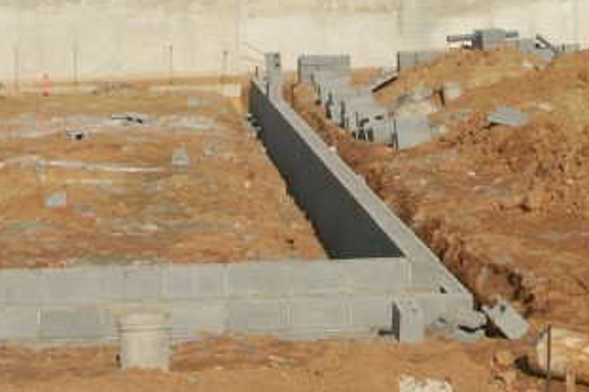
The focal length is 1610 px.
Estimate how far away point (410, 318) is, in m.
11.891
